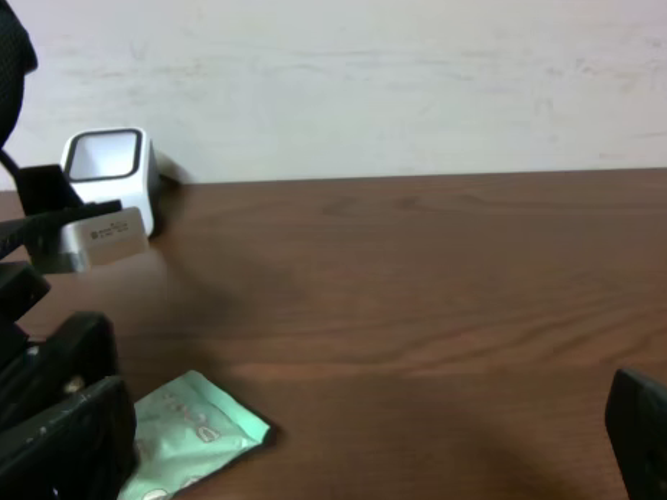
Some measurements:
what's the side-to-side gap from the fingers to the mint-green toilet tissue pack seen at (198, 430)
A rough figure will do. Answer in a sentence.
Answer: With respect to the gripper tips, the lateral displacement of the mint-green toilet tissue pack seen at (198, 430) is 10 cm to the left.
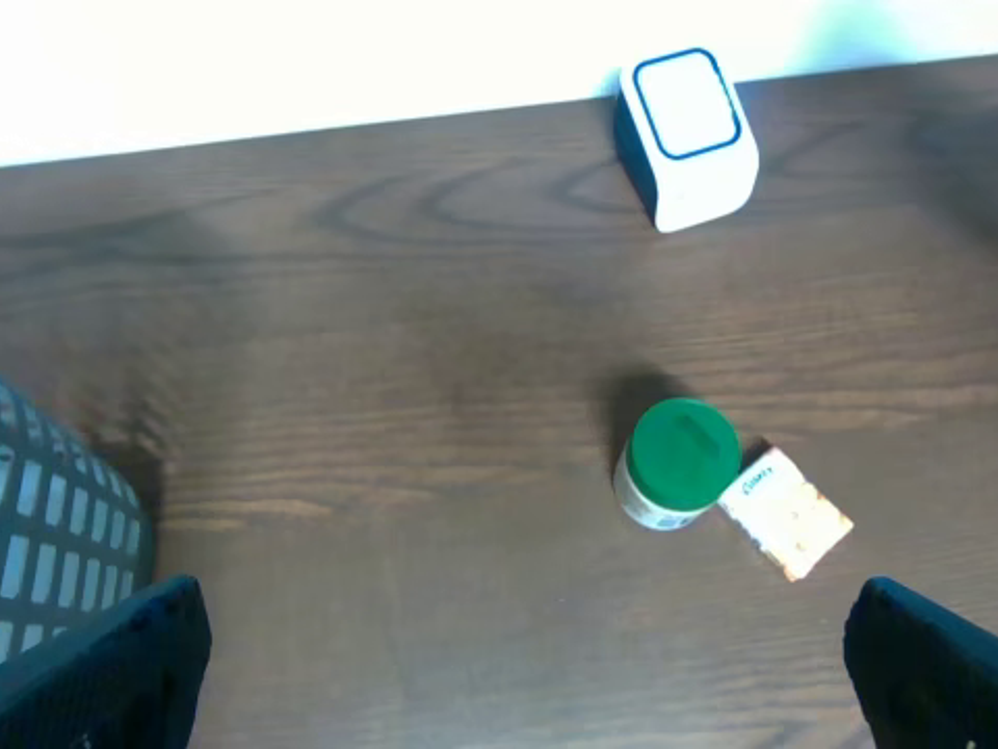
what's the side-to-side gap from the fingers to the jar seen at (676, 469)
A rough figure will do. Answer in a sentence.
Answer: With respect to the gripper tips, the lateral displacement of the jar seen at (676, 469) is 9 cm to the right.
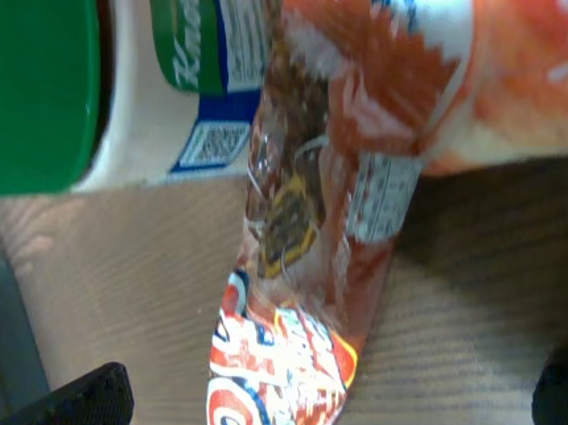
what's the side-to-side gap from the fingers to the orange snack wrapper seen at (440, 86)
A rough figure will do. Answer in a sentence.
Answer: With respect to the gripper tips, the lateral displacement of the orange snack wrapper seen at (440, 86) is 2 cm to the right.
